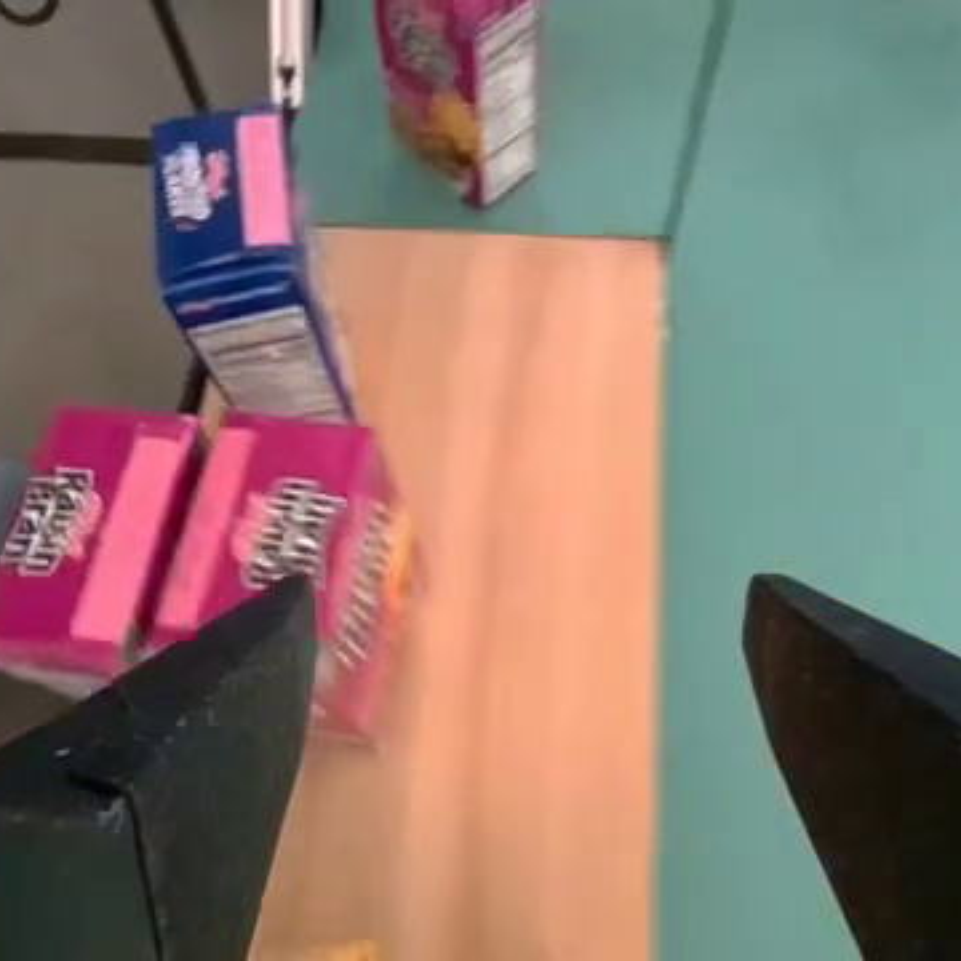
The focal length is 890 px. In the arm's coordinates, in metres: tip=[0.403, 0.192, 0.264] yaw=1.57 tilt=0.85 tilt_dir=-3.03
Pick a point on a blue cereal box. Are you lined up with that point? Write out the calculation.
Blue cereal box: at (236, 244)
Where the gripper would land if it went straight down: (581, 833)
Offset right in the picture ≈ -0.091 m
Offset up in the picture ≈ 0.147 m
Picture right, in the arm's axes = (cos(yaw), sin(yaw)) = (cos(1.57), sin(1.57)) = (0.001, 1.000)
Picture up, in the arm's axes = (-sin(yaw), cos(yaw)) = (-1.000, 0.001)
Move = offset right * picture right + offset up * picture up = -0.091 * (0.001, 1.000) + 0.147 * (-1.000, 0.001) = (-0.147, -0.091) m
New position = tip + move = (0.403, 0.192) + (-0.147, -0.091) = (0.256, 0.101) m
Length of the move = sqrt((-0.147)^2 + (-0.091)^2) = 0.173 m
Lined up (within 0.02 m)? 0.173 >= 0.02, so no
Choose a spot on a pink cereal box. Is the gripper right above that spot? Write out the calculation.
Pink cereal box: at (86, 551)
Where the gripper would land if it went straight down: (581, 833)
Offset right in the picture ≈ -0.118 m
Offset up in the picture ≈ 0.052 m
Picture right, in the arm's axes = (cos(yaw), sin(yaw)) = (cos(1.57), sin(1.57)) = (0.001, 1.000)
Picture up, in the arm's axes = (-sin(yaw), cos(yaw)) = (-1.000, 0.001)
Move = offset right * picture right + offset up * picture up = -0.118 * (0.001, 1.000) + 0.052 * (-1.000, 0.001) = (-0.052, -0.118) m
New position = tip + move = (0.403, 0.192) + (-0.052, -0.118) = (0.351, 0.074) m
Length of the move = sqrt((-0.052)^2 + (-0.118)^2) = 0.129 m
Lined up (within 0.02 m)? 0.129 >= 0.02, so no
